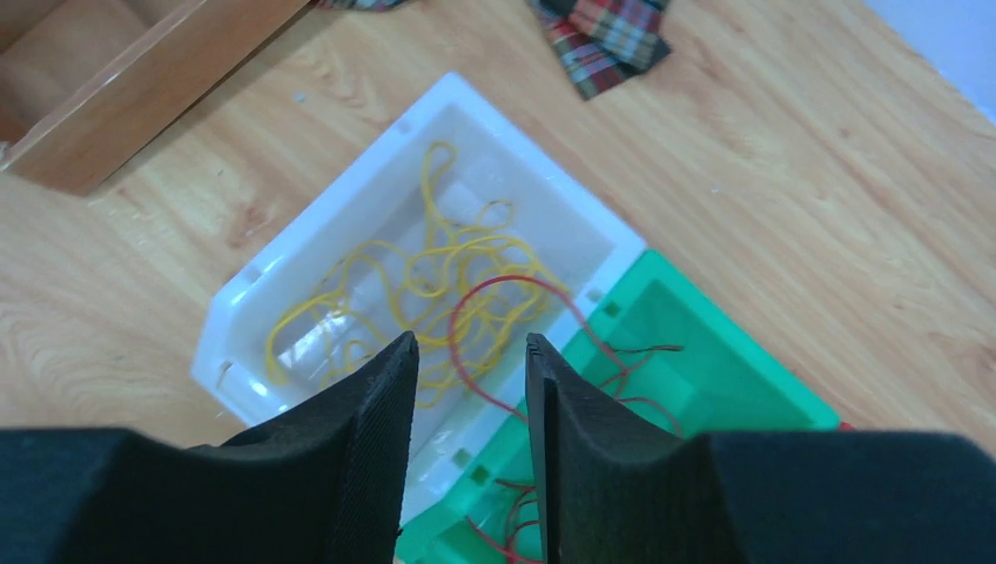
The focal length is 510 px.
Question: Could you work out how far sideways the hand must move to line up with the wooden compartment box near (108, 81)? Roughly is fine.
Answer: 17 cm left.

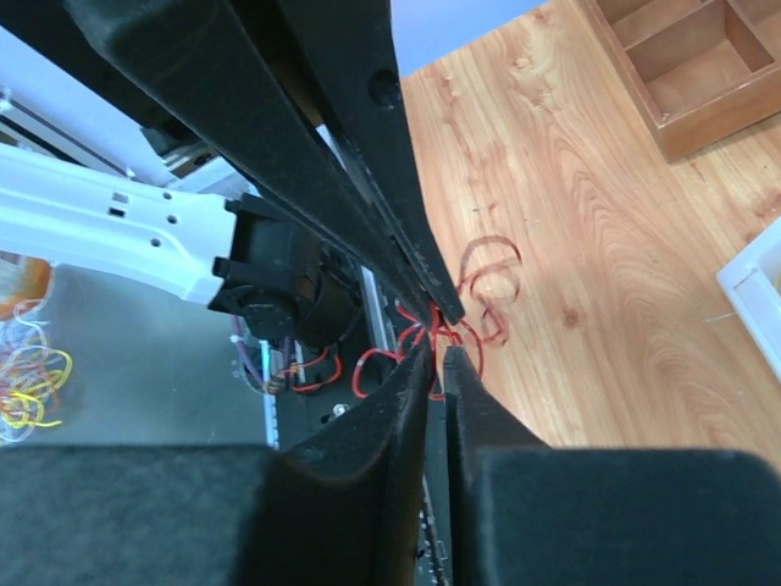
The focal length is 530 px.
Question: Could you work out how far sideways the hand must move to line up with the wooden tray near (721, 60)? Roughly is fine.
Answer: 22 cm right.

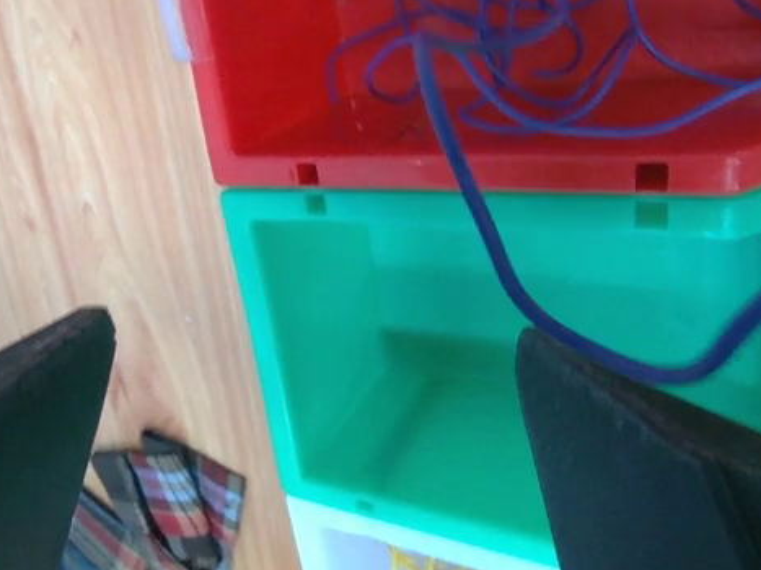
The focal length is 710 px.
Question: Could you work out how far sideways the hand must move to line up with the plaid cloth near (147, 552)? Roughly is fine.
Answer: 11 cm left.

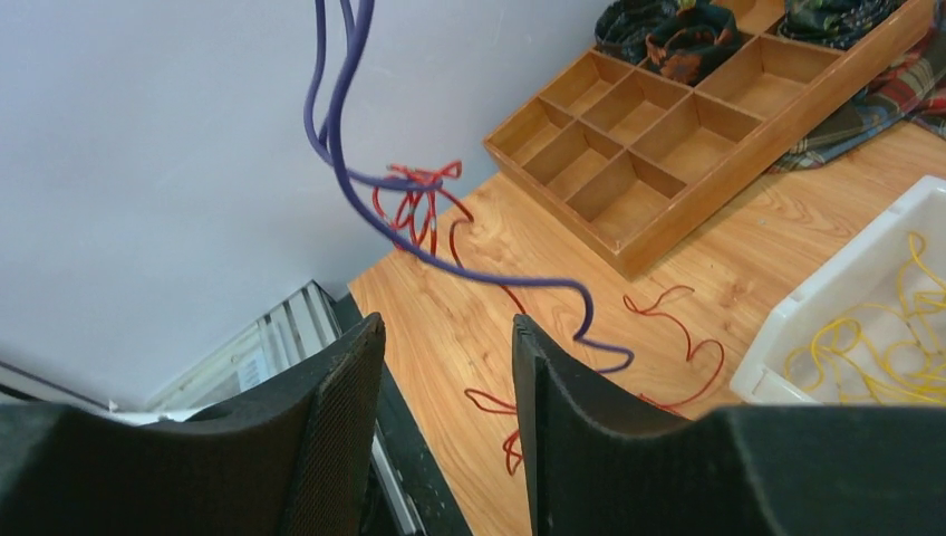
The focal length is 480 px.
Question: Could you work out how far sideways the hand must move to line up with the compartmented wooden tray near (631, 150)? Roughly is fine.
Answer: 16 cm right.

